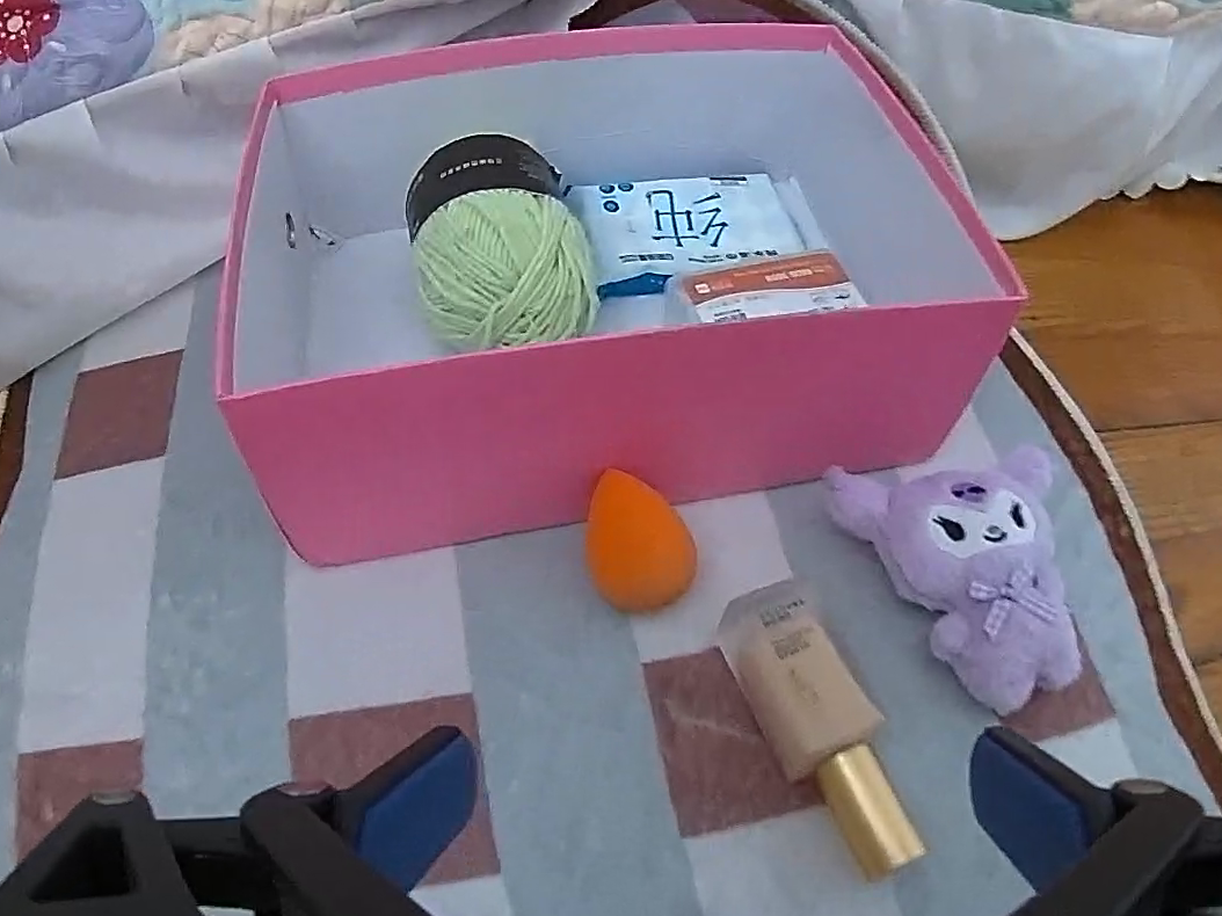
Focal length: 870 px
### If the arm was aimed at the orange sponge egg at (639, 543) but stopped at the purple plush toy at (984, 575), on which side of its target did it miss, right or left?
Right.

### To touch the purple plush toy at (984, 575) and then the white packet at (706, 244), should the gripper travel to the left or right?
Left.

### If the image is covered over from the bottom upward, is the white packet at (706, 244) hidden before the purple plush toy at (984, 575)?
No.

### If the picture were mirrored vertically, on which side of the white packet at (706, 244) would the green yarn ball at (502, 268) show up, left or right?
Left.

